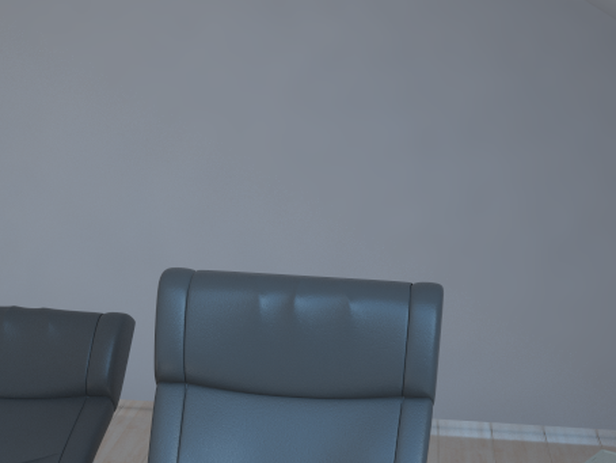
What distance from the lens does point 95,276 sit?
5.60 metres

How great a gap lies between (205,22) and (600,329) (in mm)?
2229

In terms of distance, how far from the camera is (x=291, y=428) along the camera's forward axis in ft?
10.00

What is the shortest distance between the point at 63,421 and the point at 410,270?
2201 millimetres

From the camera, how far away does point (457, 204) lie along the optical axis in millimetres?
5367

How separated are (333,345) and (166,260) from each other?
2.61 meters

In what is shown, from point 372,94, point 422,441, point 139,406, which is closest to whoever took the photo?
point 422,441

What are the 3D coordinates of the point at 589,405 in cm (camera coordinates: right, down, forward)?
(131, 80, 548)

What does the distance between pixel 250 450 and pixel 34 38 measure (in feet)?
9.71

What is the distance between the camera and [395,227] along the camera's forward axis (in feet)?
17.8

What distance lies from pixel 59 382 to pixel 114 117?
1.98 meters

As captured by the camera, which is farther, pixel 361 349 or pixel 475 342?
pixel 475 342

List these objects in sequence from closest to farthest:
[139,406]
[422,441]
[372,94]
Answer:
[422,441] < [372,94] < [139,406]

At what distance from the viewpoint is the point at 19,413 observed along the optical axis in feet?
12.1

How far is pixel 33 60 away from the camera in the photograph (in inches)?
214

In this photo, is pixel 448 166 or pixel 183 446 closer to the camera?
pixel 183 446

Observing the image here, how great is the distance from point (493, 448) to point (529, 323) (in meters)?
0.59

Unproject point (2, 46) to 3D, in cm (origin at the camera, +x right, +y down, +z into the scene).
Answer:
(-134, -80, 544)

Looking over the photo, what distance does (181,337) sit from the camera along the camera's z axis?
3069 millimetres

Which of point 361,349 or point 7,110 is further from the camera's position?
point 7,110

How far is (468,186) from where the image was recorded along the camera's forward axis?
5.34 meters

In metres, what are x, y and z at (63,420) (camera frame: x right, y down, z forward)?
(-0.74, 0.57, 3.65)

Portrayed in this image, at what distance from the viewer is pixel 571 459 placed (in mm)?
5233
